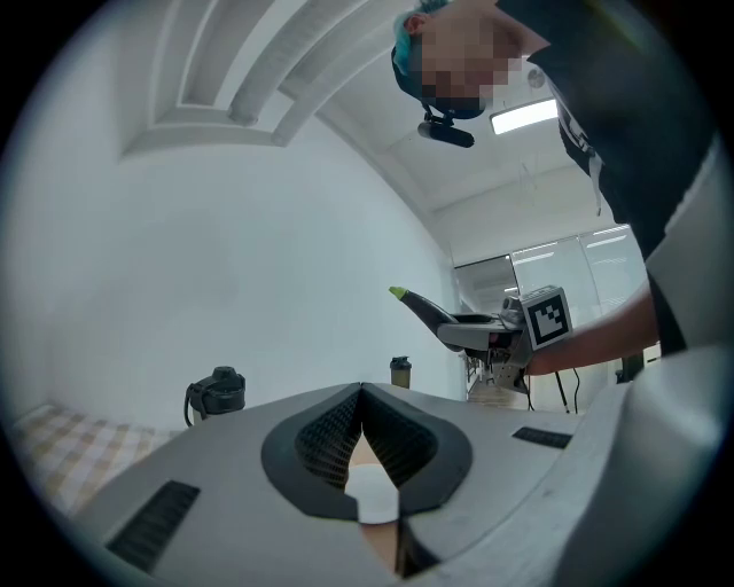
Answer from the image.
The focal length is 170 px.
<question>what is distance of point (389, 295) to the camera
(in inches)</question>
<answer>43.0 inches or so.</answer>
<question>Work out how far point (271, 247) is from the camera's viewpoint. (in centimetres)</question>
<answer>About 55.4 centimetres from the camera.</answer>
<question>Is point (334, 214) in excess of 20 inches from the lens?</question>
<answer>yes</answer>
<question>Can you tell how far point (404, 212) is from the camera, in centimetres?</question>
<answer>162.0 centimetres or so.</answer>
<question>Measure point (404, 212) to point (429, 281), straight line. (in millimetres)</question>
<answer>About 758 millimetres apart.</answer>
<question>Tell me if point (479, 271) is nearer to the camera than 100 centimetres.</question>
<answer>no</answer>
